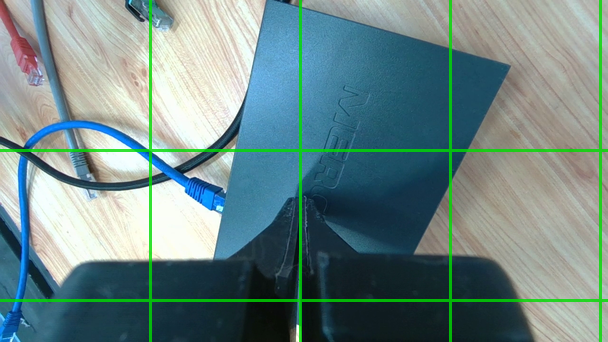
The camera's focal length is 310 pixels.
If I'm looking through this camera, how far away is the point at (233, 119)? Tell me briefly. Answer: It's about 183 mm away.
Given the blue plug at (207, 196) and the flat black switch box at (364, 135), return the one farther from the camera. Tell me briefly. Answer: It's the blue plug.
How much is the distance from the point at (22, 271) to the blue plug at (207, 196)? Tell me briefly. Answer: Roughly 317 mm.
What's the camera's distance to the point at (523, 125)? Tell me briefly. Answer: That's 130 mm.
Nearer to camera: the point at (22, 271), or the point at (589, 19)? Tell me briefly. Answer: the point at (589, 19)
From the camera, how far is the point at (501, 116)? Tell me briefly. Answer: The camera is 132 mm from the point at (501, 116).
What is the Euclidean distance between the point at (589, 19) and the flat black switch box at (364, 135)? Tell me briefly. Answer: Around 92 mm.
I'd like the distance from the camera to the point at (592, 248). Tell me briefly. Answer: The point at (592, 248) sits about 132 mm away.
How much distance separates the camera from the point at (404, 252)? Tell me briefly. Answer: I'd estimate 139 mm.
